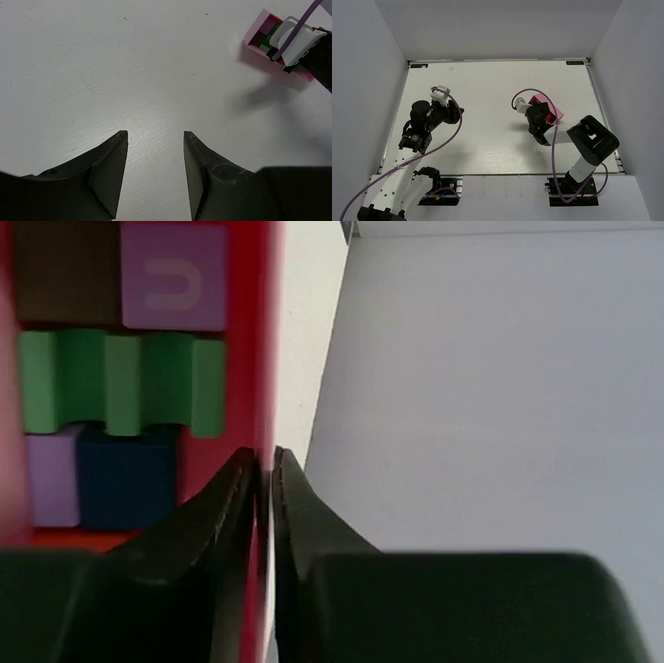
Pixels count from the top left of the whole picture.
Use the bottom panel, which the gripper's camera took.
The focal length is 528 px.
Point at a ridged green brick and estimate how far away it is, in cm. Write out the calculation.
Location: (123, 382)
Opposite edges: (22, 380), (225, 386)
Apparent size = √((225 − 22)² + (386 − 380)²) = 203 px
Real size ≈ 5.5 cm
Distance from the camera = focal length × real size ÷ apparent size = 528 × 5.5 ÷ 203 = 14.3 cm
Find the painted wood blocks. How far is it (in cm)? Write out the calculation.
Location: (124, 435)
Opposite edges: (23, 380), (222, 386)
Apparent size = √((222 − 23)² + (386 − 380)²) = 199 px
Real size ≈ 5.4 cm
Distance from the camera = focal length × real size ÷ apparent size = 528 × 5.4 ÷ 199 = 14.3 cm
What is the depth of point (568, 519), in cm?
44.2
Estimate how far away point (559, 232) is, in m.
0.562
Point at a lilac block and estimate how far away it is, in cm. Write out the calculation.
Location: (51, 476)
Opposite edges: (29, 476), (77, 476)
Apparent size = 77 − 29 = 48 px
Real size ≈ 1.3 cm
Distance from the camera = focal length × real size ÷ apparent size = 528 × 1.3 ÷ 48 = 14.3 cm
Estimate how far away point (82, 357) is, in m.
0.147
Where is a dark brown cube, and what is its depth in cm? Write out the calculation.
Location: (66, 271)
Opposite edges: (13, 271), (120, 271)
Apparent size = 120 − 13 = 107 px
Real size ≈ 2.7 cm
Distance from the camera = focal length × real size ÷ apparent size = 528 × 2.7 ÷ 107 = 13.3 cm
